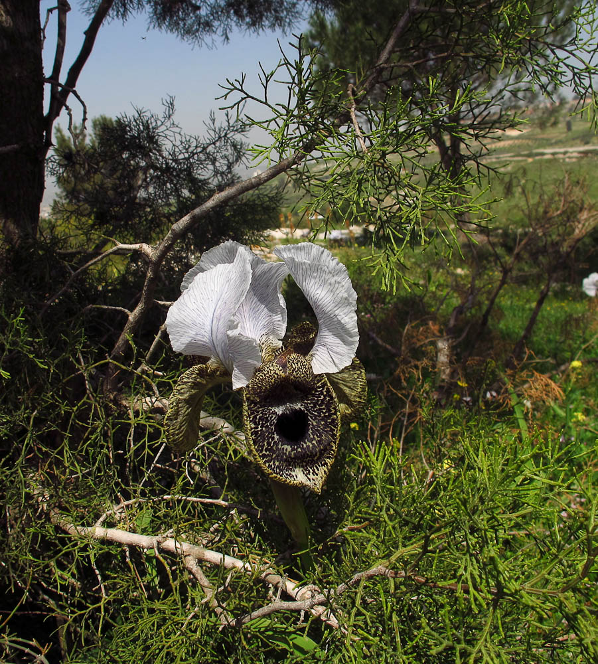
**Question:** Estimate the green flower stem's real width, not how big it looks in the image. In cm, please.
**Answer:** 1.3 centimeters

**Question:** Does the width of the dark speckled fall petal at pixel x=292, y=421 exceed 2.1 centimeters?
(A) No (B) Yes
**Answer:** B

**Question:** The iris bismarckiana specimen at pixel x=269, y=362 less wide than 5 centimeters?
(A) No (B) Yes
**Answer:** A

